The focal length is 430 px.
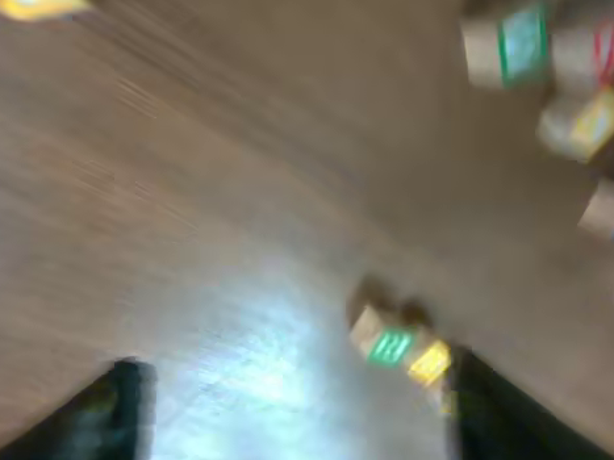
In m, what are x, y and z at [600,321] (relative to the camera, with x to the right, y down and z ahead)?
(0.293, 0.092, 0.442)

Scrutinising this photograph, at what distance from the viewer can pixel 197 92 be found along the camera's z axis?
236 millimetres

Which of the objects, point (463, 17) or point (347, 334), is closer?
point (463, 17)

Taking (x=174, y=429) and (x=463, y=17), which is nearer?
(x=463, y=17)

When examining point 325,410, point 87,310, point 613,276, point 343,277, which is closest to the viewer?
point 87,310

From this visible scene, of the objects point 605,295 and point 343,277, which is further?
point 605,295

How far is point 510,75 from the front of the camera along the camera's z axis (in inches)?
10.19

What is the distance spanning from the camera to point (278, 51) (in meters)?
0.24

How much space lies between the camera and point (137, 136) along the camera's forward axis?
0.23 m

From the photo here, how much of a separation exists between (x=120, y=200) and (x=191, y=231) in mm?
47

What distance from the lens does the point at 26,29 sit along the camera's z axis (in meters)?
0.20

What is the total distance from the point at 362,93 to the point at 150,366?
0.23 m

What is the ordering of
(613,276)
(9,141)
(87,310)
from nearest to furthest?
(9,141) → (87,310) → (613,276)

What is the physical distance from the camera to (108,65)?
0.22m

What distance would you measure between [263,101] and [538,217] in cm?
24.8

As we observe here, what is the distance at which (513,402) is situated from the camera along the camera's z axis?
0.07 meters

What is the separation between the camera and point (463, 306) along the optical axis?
1.218 feet

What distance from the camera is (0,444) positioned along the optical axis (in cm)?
28.4

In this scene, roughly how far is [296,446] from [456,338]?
0.562ft

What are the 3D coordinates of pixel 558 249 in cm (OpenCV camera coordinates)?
(21.6, 1.7, 38.0)

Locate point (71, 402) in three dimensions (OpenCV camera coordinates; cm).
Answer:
(-4.0, 2.9, 7.0)

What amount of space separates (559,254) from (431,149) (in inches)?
6.95

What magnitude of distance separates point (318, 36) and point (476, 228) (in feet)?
0.63
